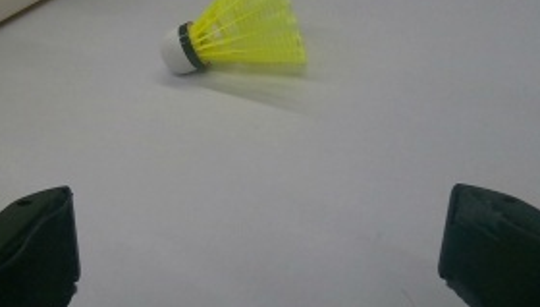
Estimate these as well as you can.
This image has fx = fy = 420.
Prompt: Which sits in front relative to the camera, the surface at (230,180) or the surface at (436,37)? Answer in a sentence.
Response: The surface at (230,180) is the nearer one.

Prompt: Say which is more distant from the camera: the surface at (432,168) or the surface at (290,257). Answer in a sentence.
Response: The surface at (432,168) is farther.

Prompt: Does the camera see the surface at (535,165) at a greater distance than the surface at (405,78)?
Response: no

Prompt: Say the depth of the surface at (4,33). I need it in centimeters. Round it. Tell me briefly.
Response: Looks like 33 centimeters.

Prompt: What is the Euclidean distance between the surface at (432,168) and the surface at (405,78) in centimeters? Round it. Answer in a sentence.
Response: That's roughly 7 centimeters.

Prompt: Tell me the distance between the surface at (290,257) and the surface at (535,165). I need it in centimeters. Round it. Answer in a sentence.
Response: I'd say 11 centimeters.

